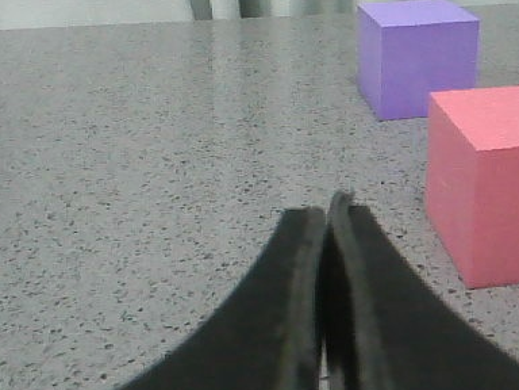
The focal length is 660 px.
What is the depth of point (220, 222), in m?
0.30
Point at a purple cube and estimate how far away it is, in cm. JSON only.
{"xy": [415, 56], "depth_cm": 39.1}
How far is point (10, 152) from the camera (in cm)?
37.3
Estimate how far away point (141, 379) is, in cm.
6.5
